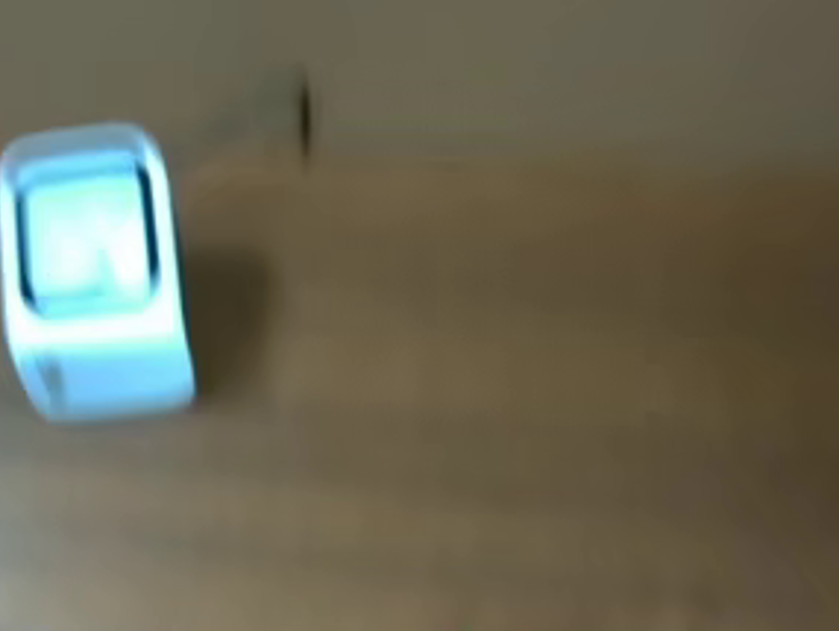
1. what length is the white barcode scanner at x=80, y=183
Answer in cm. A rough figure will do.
15 cm.
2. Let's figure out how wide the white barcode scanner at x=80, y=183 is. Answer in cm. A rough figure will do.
9 cm.
